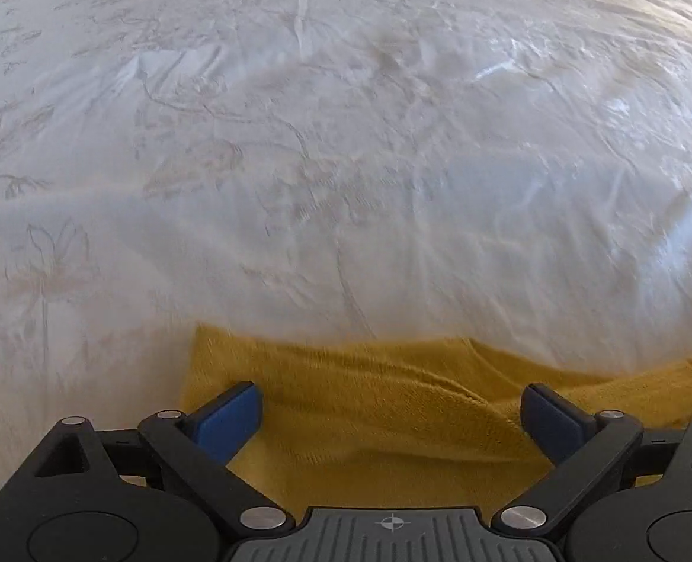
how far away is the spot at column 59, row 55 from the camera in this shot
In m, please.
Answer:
0.332 m.
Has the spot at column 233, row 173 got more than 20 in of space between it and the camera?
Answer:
No.
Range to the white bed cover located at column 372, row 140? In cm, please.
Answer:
24.2 cm.
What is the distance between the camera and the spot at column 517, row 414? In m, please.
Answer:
0.129 m.
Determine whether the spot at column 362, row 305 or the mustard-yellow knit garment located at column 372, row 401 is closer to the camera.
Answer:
The mustard-yellow knit garment located at column 372, row 401.
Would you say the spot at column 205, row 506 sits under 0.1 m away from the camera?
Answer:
Yes.
